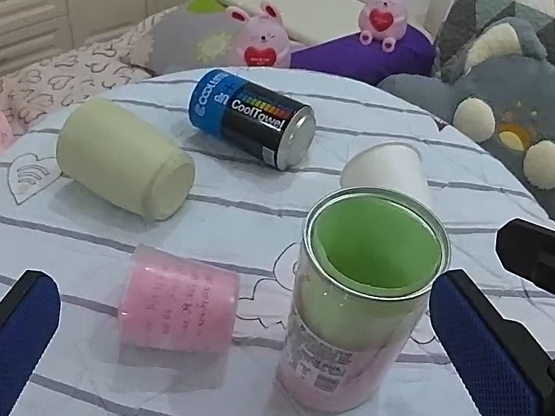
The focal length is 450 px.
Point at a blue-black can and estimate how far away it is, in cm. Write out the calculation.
Pixel: (261, 121)
Opposite edges: (192, 93), (310, 145)
Span in pixels = sqrt((310 - 192)**2 + (145 - 93)**2) = 129 px
Real span ~ 12.2 cm
Distance from the camera = focal length * real span / span in pixels = 450 * 12.2 / 129 = 42.6 cm
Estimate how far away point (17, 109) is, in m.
1.247
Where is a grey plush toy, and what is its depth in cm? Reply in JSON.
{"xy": [543, 117], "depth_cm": 71.9}
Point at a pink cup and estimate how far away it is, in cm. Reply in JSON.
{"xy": [176, 301], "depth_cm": 24.5}
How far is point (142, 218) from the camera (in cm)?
36.2
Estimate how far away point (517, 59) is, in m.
0.782
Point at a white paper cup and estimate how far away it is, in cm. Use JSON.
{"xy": [390, 163], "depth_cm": 32.6}
